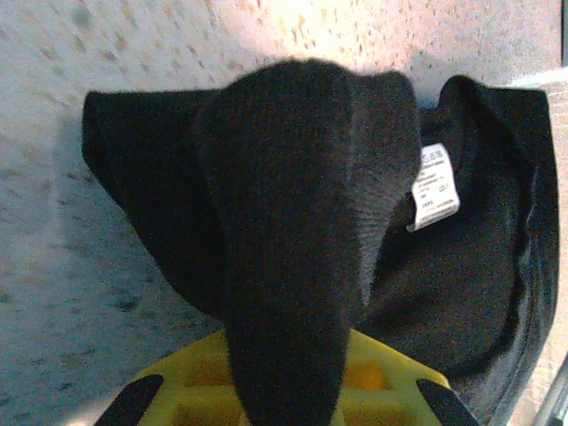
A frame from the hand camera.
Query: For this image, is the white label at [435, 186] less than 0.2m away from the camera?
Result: yes
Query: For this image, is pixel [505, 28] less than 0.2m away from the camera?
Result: no
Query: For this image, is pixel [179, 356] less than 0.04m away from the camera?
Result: no
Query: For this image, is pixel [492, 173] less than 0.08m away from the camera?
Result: no
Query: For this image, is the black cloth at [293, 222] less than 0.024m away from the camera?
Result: no
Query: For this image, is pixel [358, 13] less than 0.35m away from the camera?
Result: yes
